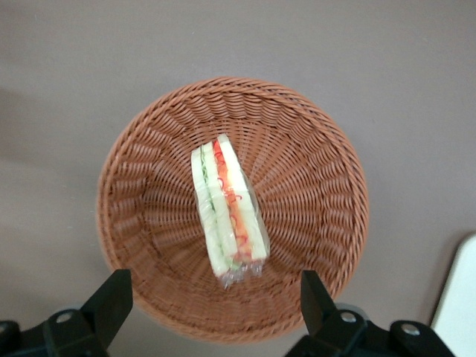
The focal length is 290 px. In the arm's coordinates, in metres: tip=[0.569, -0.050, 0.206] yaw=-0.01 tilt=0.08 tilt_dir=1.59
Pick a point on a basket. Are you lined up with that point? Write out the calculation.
Basket: at (301, 165)
Going straight down, the gripper lands at: (226, 232)
Offset right in the picture ≈ 0.086 m
Offset up in the picture ≈ 0.055 m
Picture right, in the arm's axes = (cos(yaw), sin(yaw)) = (cos(-0.01), sin(-0.01)) = (1.000, -0.010)
Picture up, in the arm's axes = (-sin(yaw), cos(yaw)) = (0.010, 1.000)
Move = offset right * picture right + offset up * picture up = 0.086 * (1.000, -0.010) + 0.055 * (0.010, 1.000) = (0.087, 0.054) m
Goal = tip + move = (0.569, -0.050) + (0.087, 0.054) = (0.656, 0.004) m
Length of the move = sqrt(0.087^2 + 0.054^2) = 0.102 m
Lined up (within 0.02 m)? 0.102 >= 0.02, so no
